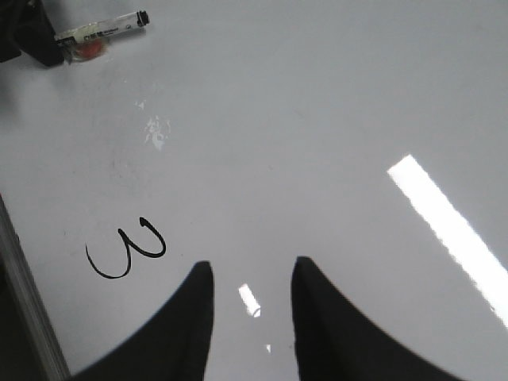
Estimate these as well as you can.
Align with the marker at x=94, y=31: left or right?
My answer: left.

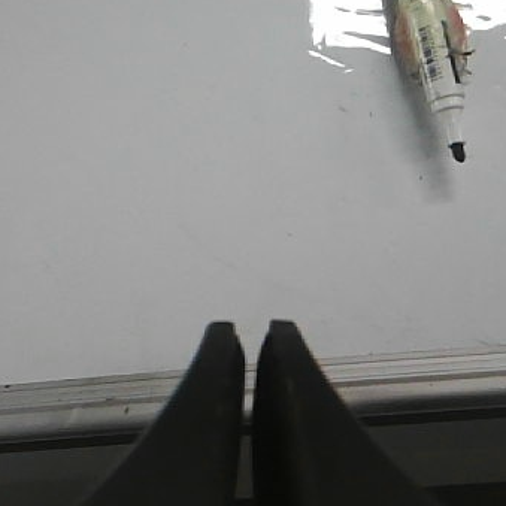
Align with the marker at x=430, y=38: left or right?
My answer: right.

